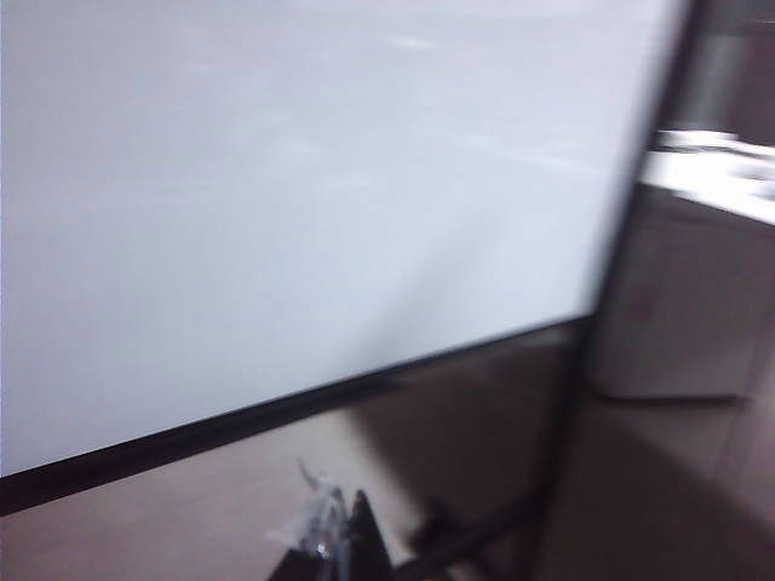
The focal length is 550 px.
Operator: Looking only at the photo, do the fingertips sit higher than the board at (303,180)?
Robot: No.
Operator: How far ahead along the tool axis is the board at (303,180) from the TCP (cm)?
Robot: ~36.9 cm.
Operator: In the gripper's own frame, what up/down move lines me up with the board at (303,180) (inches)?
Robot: Down: 2.3 in.
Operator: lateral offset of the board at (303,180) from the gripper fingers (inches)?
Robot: Left: 2.8 in.
